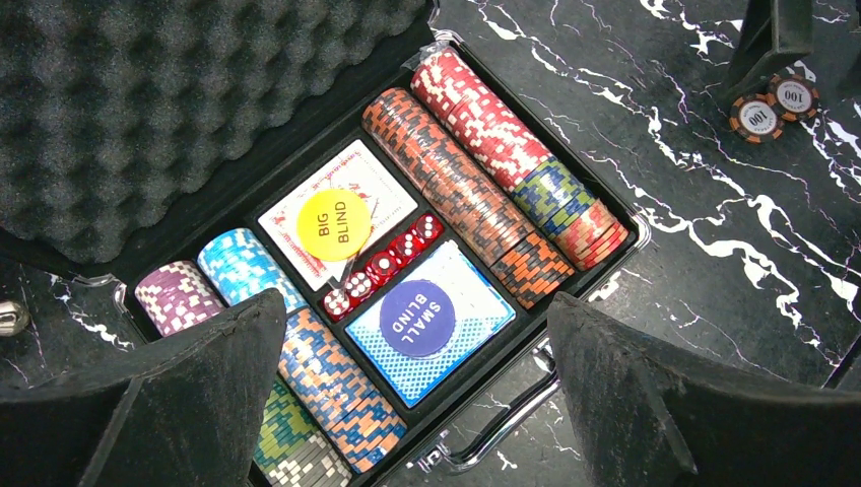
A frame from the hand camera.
Question: I want to know the distance between the gripper fingertips and the yellow round button. [inches] Number only.
Answer: 5.9

